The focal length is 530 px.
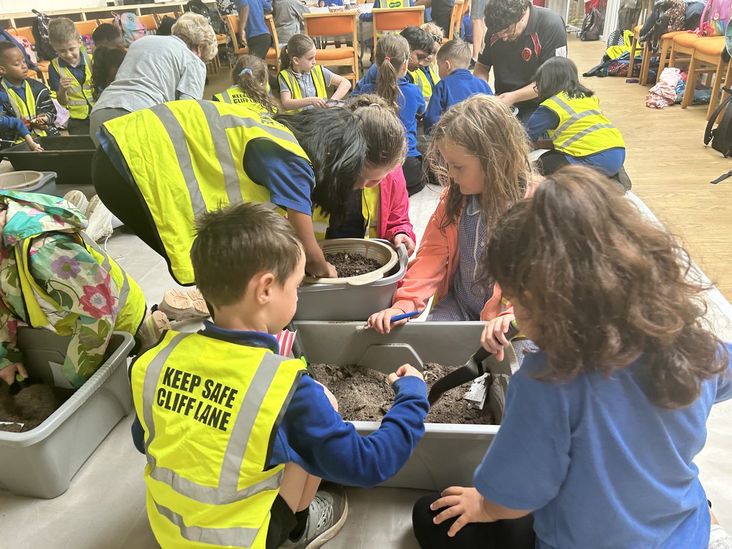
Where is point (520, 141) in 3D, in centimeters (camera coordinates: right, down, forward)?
(40, -35, 137)

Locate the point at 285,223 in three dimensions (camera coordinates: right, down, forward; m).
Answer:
(-0.15, -0.10, 0.99)

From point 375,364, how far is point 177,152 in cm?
79

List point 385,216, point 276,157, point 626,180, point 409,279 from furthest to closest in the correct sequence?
point 626,180, point 385,216, point 409,279, point 276,157

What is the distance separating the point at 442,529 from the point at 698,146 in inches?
138

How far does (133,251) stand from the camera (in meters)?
2.61

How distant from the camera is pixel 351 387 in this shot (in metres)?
1.44

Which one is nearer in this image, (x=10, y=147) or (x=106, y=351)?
(x=106, y=351)

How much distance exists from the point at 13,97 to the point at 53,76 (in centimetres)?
72

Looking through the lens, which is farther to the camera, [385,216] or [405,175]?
[405,175]

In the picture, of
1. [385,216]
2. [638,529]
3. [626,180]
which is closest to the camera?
[638,529]

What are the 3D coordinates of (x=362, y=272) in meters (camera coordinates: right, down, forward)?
(-0.01, -0.01, 1.67)

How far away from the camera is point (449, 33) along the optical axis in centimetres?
556

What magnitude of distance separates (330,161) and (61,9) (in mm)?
7054

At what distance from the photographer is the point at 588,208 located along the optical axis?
2.05 feet

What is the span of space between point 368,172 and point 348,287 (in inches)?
13.1

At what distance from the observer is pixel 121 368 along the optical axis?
147 cm

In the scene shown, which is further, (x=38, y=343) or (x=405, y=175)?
(x=405, y=175)

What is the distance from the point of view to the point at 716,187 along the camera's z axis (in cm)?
288

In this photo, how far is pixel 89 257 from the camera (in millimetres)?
1323

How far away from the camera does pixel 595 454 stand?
663 mm

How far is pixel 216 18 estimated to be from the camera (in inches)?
264

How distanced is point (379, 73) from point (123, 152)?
6.39 ft
